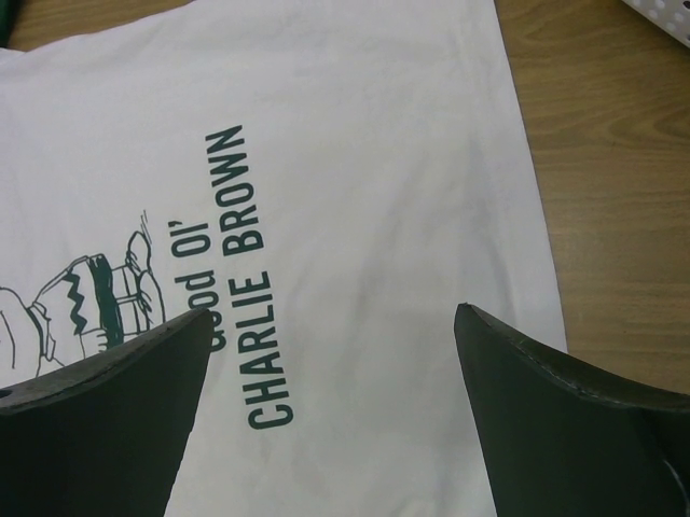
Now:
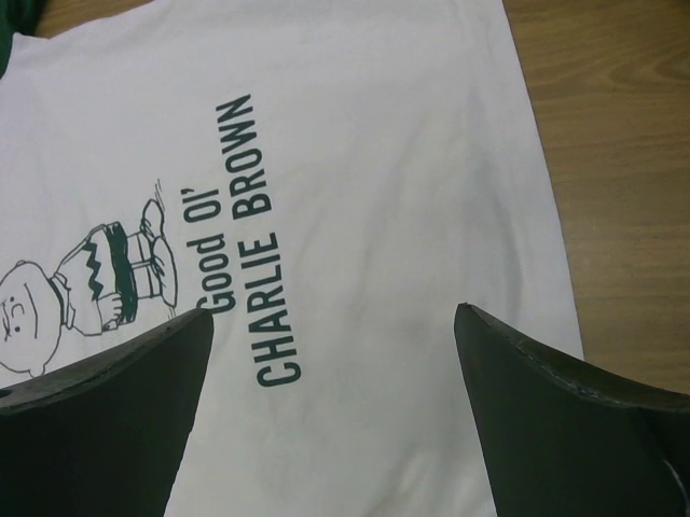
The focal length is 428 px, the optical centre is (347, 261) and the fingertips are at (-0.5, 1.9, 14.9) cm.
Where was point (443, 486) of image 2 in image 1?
out of view
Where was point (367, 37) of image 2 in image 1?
[365, 72]
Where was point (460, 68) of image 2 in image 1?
[460, 111]
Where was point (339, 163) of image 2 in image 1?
[334, 202]
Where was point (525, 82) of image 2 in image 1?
[525, 130]
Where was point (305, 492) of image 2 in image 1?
out of view
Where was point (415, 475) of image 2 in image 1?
out of view
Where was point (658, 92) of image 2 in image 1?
[656, 148]
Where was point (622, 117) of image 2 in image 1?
[620, 172]
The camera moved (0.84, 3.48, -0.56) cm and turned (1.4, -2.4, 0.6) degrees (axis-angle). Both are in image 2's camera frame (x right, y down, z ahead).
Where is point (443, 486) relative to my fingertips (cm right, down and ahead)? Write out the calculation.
Match in image 1: out of view, so can't triangulate
Estimated depth ~ 25.0 cm
Right of the camera ~ 5.7 cm
Down from the camera ~ 13.3 cm
Offset = (right, down, depth) - fingertips = (5.7, 13.3, 25.0) - (-0.5, 1.9, 14.9) = (6.2, 11.4, 10.1) cm
Between the fingers? no
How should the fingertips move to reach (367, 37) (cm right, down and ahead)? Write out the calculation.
Match in image 1: (365, 72)
Lens distortion: small
Without the rotation = (365, 72) rotated by (-1.4, 2.4, -0.6) degrees = (381, 84)
Disparity in y = 84 - 37 = 47 px
Pixels from centre = 84 - 261 = -177 px
Depth = (focal length * move down - pixels from centre * move ahead) / disparity = (428 * 3.48 - (-177) * (-0.56)) / 47 = (1489.44 - 99.12) / 47 = 1390.32 / 47 = 29.6 cm
Right of the camera ~ 1.4 cm
Down from the camera ~ -15.7 cm
Offset = (right, down, depth) - fingertips = (1.4, -15.7, 29.6) - (-0.5, 1.9, 14.9) = (1.9, -17.6, 14.7) cm
Between the fingers? no
